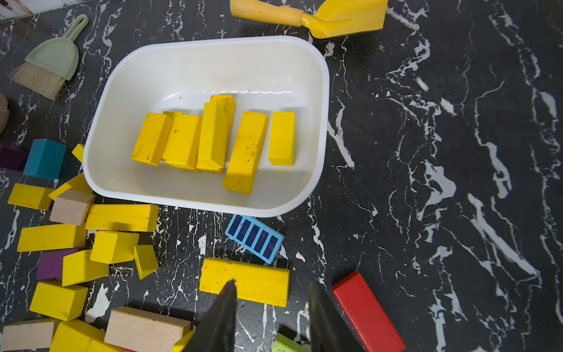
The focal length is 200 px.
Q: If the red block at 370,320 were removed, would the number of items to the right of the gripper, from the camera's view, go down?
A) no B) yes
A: B
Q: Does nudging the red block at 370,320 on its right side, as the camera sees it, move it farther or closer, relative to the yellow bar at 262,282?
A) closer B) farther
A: A
